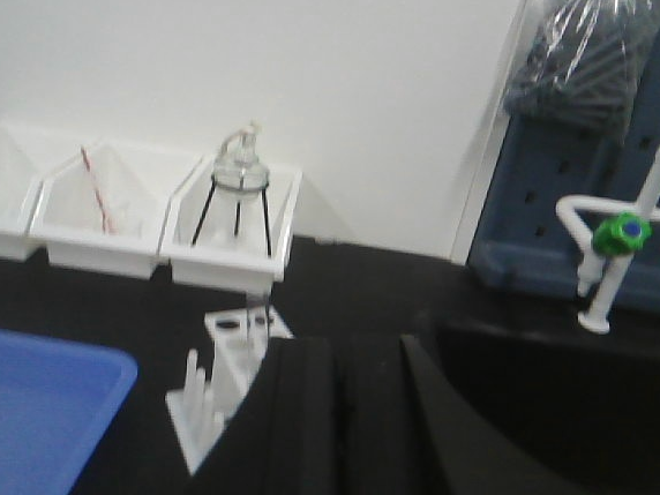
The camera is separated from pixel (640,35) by 726mm.
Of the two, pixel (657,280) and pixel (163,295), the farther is pixel (657,280).
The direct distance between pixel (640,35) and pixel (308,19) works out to 437mm.
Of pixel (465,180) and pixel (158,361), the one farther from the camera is pixel (465,180).
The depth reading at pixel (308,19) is 796mm.
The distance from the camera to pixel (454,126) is 860mm.
